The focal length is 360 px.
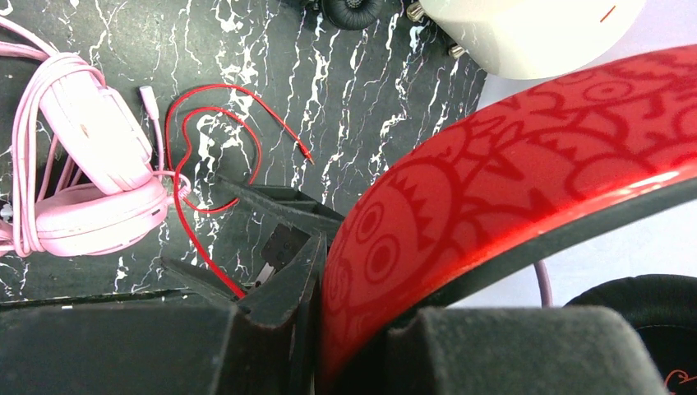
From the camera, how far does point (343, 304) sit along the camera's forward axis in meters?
0.072

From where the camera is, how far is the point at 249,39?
0.402 m

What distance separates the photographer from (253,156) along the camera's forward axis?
44.8cm

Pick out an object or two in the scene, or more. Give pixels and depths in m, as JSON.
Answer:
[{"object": "bare plug", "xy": [309, 159], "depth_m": 0.503}]

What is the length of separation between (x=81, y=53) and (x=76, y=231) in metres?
0.165

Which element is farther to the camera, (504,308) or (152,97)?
(152,97)

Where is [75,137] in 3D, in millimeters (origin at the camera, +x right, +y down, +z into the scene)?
(-187, -45, 245)

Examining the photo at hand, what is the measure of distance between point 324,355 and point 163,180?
329mm

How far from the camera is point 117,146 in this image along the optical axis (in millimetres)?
260

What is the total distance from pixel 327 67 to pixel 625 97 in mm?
455

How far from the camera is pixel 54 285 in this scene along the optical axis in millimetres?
353

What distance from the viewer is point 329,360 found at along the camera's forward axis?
0.241ft

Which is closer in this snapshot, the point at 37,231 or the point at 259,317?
the point at 259,317

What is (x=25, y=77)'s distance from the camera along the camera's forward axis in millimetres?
295

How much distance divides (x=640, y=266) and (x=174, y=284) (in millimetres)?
684

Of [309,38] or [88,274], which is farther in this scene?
[309,38]

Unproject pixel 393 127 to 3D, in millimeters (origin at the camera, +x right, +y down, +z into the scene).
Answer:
(85, -121, 591)

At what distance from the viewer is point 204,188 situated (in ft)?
1.380
